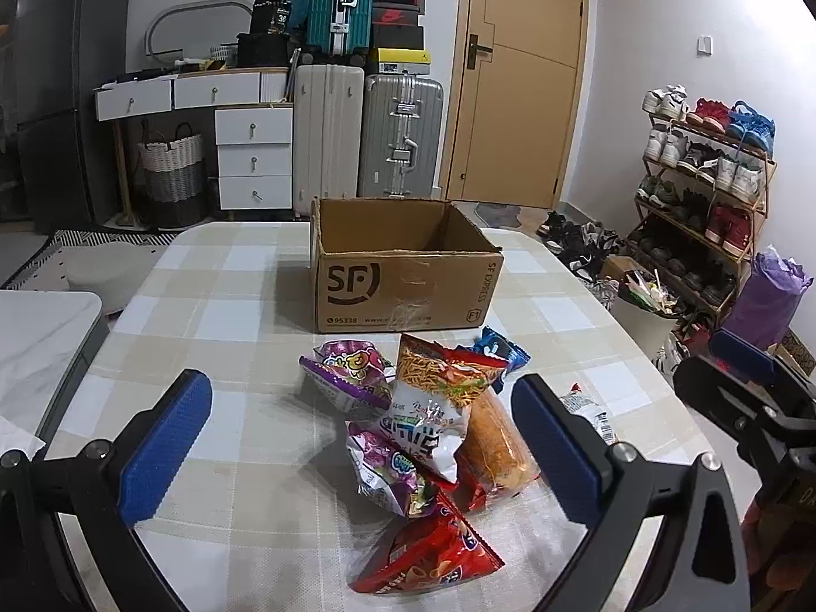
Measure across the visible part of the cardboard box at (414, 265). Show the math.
True size: about 18.4 cm
Opposite edges: (310, 265), (501, 265)
Apparent size = 501 - 310 = 191 px
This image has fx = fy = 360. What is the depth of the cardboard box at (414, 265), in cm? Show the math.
Depth = focal length * true size / apparent size = 360 * 18.4 / 191 = 34.7 cm
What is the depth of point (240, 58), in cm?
130.8
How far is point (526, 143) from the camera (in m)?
2.043
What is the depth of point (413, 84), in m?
1.343
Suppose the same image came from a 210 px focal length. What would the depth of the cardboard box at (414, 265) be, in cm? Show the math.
Depth = focal length * true size / apparent size = 210 * 18.4 / 191 = 20.2 cm
